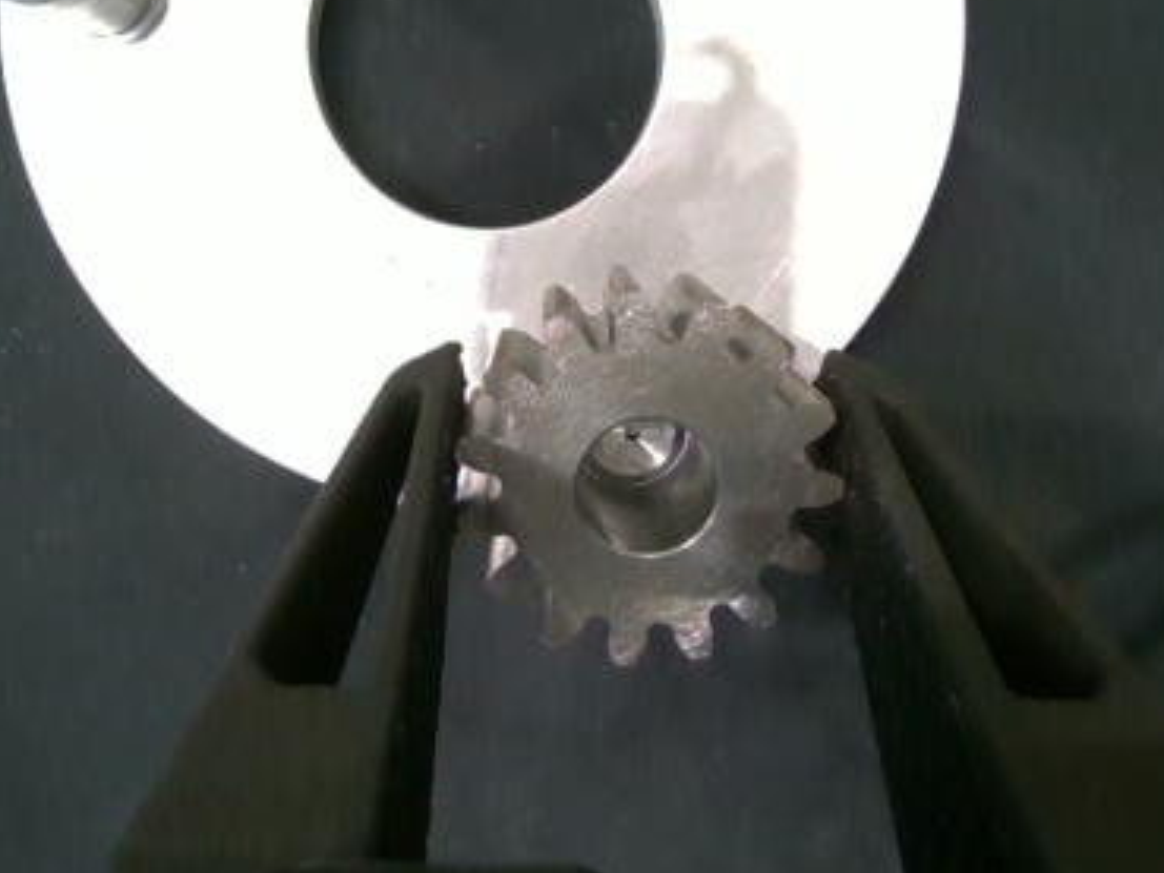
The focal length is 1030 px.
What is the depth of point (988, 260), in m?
0.162
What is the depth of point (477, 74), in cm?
15.1
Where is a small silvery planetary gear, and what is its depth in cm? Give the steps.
Position in the image: (638, 540)
Opposite edges: (608, 291), (705, 653)
Span in the image = √((705 - 608)² + (653 - 291)²) = 375 px
Actual span ≈ 4.0 cm
Depth = focal length × actual span / span in the image = 1030 × 4.0 / 375 = 11.0 cm
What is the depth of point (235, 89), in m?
0.146
